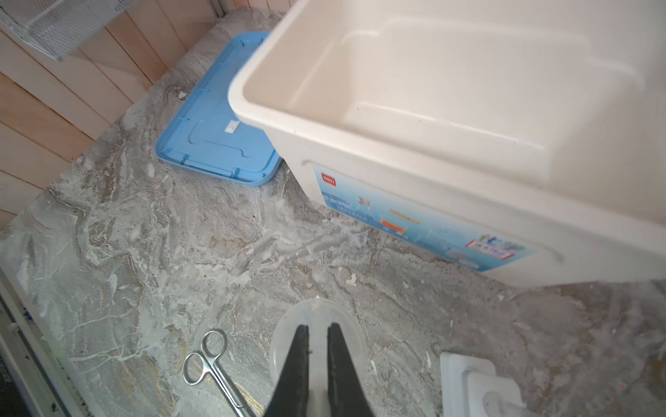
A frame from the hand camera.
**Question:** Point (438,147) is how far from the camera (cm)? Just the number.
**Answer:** 33

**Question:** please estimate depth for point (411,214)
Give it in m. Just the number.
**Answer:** 0.20

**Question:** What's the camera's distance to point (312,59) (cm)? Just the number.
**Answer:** 26

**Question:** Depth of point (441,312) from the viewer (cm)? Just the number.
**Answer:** 25

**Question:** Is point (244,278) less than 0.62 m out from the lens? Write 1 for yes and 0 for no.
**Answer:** 1

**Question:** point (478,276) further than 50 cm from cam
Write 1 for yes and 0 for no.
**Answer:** 0

